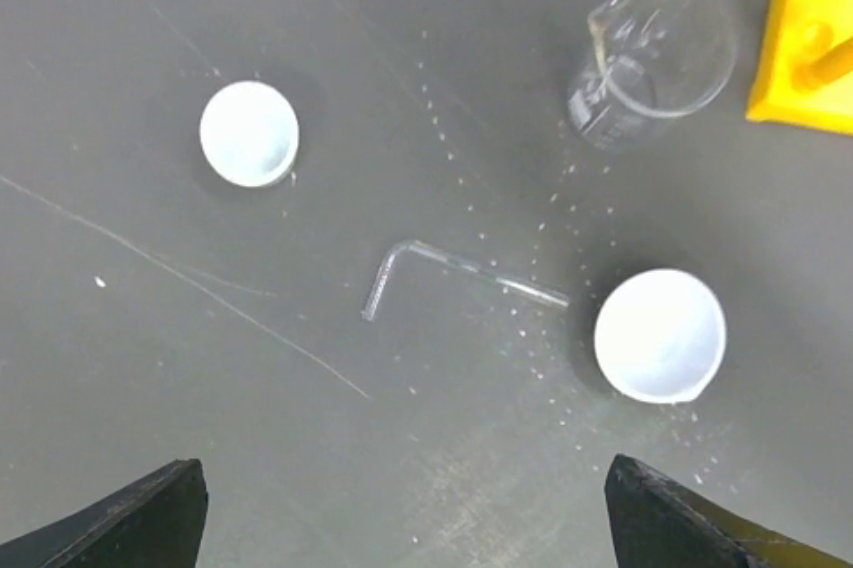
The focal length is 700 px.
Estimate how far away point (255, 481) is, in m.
0.368
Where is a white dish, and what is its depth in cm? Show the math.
Position in the image: (248, 131)
Edges: (249, 81), (249, 187)
Size in pixels = 187 - 81 = 106 px
True size ≈ 4.8 cm
Distance = focal length · true size / size in pixels = 700 · 4.8 / 106 = 31.7 cm
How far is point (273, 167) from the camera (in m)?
0.327
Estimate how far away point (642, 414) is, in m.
0.367
